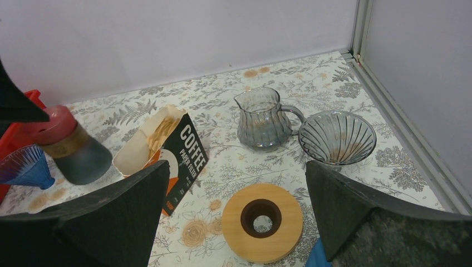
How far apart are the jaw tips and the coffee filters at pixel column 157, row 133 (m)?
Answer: The gap is 0.284 metres.
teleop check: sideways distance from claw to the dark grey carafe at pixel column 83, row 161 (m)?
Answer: 0.272 metres left, more or less.
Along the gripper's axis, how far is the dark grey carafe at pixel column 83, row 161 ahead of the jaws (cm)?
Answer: Around 15.4 centimetres forward.
